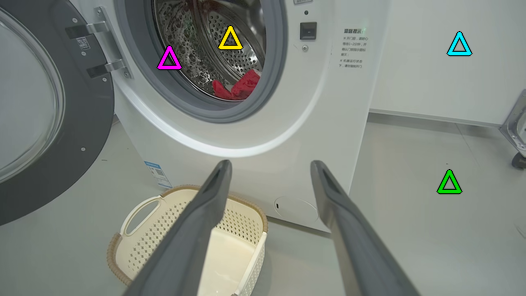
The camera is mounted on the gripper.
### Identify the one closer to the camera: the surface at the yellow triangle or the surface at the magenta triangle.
the surface at the magenta triangle

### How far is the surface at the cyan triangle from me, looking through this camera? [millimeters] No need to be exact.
617 mm

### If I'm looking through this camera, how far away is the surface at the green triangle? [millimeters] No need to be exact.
614 mm

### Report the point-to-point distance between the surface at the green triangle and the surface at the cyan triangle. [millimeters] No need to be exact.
455 mm

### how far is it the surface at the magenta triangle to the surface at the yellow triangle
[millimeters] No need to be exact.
303 mm

